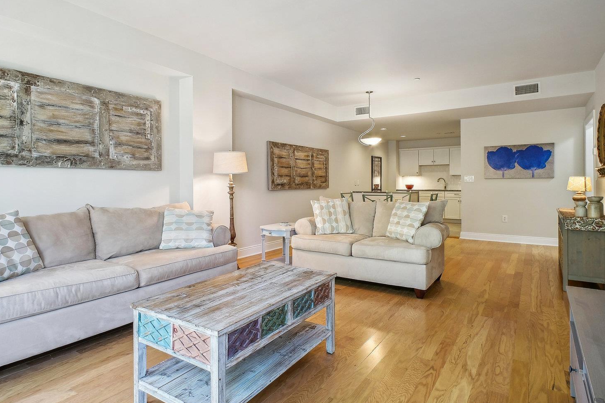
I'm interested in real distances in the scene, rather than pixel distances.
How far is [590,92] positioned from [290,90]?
4068mm

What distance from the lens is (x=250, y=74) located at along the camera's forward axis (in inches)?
188

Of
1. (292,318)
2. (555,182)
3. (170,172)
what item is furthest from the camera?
(555,182)

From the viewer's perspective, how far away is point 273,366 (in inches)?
72.2

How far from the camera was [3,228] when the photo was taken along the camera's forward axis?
2330 millimetres

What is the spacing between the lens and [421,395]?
1.87 meters

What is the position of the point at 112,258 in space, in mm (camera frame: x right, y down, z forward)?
(-1561, 464, 2935)

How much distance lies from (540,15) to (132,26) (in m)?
3.70

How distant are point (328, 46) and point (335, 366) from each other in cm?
314

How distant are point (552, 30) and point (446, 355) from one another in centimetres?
326

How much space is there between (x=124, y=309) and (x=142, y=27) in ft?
8.38

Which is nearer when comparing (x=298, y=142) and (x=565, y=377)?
(x=565, y=377)

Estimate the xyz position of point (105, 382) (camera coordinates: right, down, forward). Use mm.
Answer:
(-1083, 987, 1969)

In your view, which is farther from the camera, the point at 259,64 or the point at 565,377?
the point at 259,64

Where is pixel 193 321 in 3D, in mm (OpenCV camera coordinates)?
(-467, 510, 1539)

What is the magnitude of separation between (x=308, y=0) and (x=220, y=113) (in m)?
1.88

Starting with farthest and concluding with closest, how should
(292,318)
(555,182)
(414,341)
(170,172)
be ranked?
(555,182) > (170,172) > (414,341) > (292,318)

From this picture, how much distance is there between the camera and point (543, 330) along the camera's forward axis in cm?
269

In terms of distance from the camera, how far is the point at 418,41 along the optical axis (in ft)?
12.3

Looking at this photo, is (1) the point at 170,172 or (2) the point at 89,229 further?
(1) the point at 170,172

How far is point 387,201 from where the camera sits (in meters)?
5.15

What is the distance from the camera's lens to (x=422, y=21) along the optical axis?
329 cm

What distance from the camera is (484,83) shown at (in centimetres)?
537
